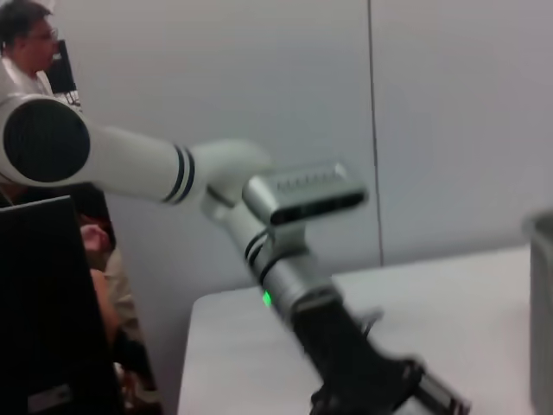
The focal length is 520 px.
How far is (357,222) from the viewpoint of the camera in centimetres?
80.7

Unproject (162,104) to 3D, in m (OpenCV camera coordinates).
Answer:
(-0.159, -0.139, 0.696)

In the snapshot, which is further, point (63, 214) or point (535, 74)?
point (535, 74)

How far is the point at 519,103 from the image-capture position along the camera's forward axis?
2.465 feet

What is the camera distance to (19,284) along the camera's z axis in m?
0.585

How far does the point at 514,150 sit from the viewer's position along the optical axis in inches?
30.81

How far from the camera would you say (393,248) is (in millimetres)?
833

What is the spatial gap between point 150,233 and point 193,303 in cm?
13.6

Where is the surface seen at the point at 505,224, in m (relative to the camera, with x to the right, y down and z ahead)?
(0.353, 0.024, 0.833)

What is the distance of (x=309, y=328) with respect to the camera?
0.429 metres

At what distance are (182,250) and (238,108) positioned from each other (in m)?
0.229

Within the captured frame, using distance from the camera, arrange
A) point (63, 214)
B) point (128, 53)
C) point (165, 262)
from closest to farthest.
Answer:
point (63, 214), point (128, 53), point (165, 262)

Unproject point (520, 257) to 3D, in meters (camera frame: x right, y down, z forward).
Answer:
(0.335, 0.068, 0.743)

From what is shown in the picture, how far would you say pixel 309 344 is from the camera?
424 mm

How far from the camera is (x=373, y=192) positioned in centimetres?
79.0

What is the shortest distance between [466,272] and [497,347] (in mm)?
168

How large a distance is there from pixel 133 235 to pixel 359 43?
1.363 ft

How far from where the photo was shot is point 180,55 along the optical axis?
0.676 metres

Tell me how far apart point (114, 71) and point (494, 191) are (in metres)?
0.576

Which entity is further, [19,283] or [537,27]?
[537,27]

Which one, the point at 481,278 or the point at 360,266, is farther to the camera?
the point at 360,266

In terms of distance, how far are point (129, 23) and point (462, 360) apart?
0.552 meters

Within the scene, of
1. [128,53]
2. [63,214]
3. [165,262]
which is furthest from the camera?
[165,262]
